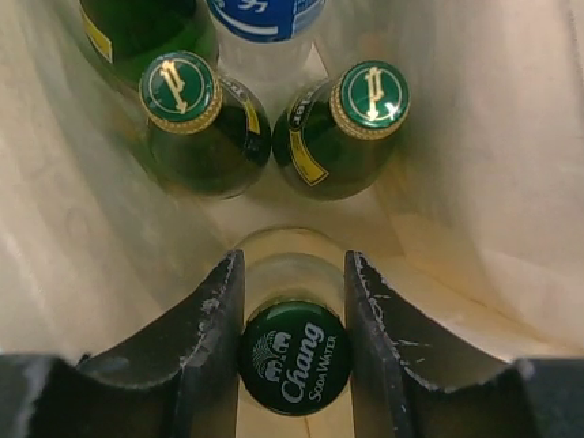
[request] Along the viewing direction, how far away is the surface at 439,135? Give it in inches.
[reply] 9.0 inches
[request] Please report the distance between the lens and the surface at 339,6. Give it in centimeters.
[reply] 30.0 centimeters
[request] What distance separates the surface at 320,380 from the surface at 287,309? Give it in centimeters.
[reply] 1.6 centimeters
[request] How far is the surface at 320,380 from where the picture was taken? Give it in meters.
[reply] 0.110 meters
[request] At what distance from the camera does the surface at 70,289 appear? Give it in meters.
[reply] 0.132 meters
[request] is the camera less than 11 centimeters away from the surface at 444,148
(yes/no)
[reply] no
